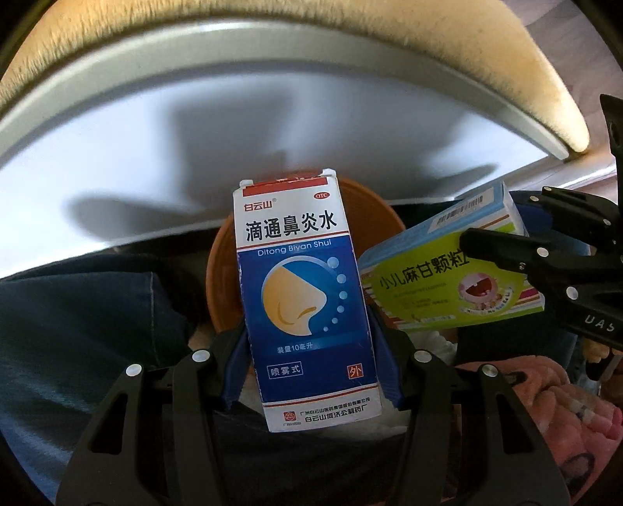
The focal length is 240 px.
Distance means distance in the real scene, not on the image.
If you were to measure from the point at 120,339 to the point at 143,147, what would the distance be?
0.146 meters

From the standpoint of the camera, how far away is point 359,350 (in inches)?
3.58

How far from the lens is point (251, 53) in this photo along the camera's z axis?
0.251 feet

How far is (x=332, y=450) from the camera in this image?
0.131 m

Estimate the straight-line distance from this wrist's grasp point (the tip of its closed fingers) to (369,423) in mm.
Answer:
174

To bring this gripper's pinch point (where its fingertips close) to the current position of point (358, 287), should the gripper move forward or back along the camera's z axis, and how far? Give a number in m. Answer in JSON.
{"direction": "back", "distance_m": 0.033}

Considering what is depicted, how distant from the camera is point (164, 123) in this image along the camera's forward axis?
0.416 feet

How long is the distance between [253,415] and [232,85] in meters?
0.249

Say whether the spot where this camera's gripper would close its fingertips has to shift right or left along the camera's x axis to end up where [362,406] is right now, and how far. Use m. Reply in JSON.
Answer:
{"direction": "right", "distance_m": 0.021}

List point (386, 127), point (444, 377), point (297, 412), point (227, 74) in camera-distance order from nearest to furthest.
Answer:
point (444, 377) → point (297, 412) → point (227, 74) → point (386, 127)

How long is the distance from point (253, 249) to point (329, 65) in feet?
0.371

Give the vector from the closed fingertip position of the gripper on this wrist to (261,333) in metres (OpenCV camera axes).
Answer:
(-0.020, -0.003, -0.041)

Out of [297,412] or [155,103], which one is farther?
[155,103]

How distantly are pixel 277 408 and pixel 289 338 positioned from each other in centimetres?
3.1

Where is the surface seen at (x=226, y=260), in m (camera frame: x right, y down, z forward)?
(-0.088, 0.007, 0.231)

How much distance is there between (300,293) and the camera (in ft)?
0.310

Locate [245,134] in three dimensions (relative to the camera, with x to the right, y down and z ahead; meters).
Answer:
(-0.055, -0.097, 0.173)

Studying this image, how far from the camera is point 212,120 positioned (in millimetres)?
143

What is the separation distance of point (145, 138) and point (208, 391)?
17.7cm

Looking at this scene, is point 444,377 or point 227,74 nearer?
point 444,377

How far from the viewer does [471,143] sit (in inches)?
9.23

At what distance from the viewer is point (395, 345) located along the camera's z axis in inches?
3.20

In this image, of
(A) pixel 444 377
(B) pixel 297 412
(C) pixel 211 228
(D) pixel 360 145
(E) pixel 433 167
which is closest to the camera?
(A) pixel 444 377

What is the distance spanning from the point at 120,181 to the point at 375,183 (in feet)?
1.157

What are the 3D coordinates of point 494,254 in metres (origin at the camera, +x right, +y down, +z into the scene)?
(0.089, 0.001, 0.093)

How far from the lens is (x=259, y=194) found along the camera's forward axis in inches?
4.07

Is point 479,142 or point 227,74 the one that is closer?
point 227,74
